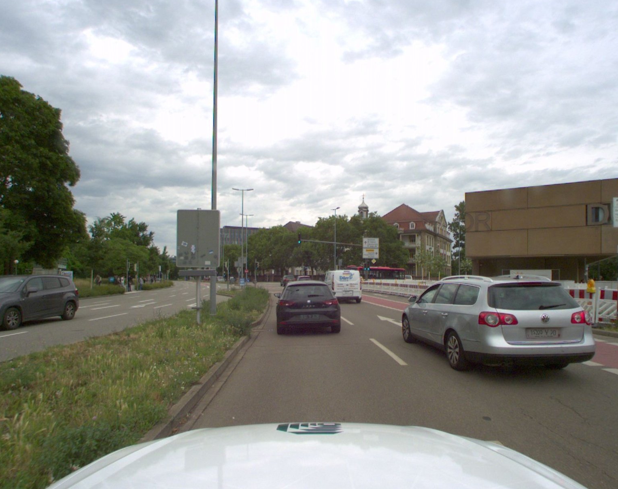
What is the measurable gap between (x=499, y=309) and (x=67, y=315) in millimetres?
14023

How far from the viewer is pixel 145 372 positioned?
455 centimetres

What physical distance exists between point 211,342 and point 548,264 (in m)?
29.6

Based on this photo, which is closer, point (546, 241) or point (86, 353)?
point (86, 353)

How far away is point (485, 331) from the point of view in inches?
206

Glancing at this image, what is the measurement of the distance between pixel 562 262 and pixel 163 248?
54896mm

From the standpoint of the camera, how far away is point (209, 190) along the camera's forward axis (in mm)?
11145

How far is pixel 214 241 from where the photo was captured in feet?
36.6

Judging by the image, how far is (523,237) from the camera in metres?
27.2

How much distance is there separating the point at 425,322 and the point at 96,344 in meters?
6.43

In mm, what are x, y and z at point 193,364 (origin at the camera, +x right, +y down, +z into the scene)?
(-1752, 1784, 5766)

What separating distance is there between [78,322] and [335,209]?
53.3 metres

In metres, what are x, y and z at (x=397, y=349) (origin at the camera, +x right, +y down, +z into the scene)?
(1.76, 2.08, 7.73)

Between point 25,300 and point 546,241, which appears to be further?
point 546,241

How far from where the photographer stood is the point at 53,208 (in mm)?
32665

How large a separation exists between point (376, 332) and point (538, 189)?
73.6ft

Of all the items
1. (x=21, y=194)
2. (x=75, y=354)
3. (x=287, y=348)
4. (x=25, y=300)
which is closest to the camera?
(x=75, y=354)

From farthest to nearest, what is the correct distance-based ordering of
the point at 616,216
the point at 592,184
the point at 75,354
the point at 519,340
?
the point at 592,184 > the point at 616,216 > the point at 75,354 > the point at 519,340

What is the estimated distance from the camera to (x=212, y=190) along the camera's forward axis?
13510mm

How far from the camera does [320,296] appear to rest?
386 inches

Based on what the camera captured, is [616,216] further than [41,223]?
No

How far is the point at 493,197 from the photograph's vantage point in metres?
28.3

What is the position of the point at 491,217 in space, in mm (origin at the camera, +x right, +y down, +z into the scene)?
(12907, -1780, 28287)
